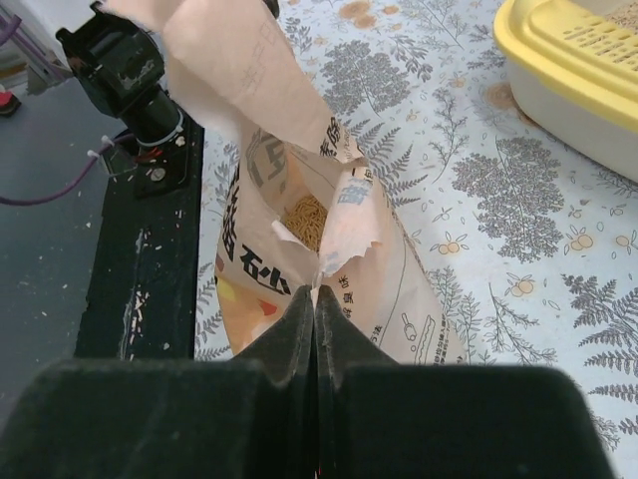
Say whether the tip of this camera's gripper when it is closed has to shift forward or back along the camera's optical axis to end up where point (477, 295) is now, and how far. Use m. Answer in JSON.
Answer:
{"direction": "forward", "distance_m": 0.146}

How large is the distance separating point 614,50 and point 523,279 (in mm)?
169

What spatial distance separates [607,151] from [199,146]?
41.4cm

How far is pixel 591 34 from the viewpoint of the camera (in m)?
0.28

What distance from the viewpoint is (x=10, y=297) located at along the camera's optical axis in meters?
0.43

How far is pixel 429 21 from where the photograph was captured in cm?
49.4

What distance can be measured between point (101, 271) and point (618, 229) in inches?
18.65

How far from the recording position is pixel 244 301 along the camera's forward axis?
187mm

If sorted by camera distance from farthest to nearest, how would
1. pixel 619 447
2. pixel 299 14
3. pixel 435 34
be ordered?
pixel 299 14
pixel 435 34
pixel 619 447

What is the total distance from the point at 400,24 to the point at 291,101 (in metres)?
0.43

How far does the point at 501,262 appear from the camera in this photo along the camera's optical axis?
0.30 m

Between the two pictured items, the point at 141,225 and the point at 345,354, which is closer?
the point at 345,354

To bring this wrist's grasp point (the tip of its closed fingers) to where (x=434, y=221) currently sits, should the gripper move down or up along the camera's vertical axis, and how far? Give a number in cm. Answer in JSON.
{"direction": "up", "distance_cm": 3.9}

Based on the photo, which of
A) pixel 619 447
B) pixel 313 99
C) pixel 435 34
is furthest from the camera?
pixel 435 34

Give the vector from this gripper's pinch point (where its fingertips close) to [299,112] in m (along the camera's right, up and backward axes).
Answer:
(-0.007, 0.073, -0.012)

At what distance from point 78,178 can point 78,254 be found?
0.434 ft

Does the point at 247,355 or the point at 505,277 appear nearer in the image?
the point at 247,355

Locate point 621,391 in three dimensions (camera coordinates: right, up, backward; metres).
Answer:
(0.188, -0.092, -0.240)

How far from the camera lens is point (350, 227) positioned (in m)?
0.15

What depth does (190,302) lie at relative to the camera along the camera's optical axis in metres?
0.36

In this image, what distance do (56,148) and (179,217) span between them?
0.29 meters

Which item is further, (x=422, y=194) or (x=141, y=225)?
(x=141, y=225)

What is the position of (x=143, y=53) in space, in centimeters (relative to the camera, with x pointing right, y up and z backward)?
(-18.2, 19.7, -40.1)

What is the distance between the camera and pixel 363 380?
3.4cm

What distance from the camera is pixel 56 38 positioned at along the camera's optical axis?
37.0 cm

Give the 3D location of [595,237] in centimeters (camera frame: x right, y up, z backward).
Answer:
(21.0, 0.5, -29.5)

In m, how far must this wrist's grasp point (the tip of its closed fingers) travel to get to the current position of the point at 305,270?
0.01
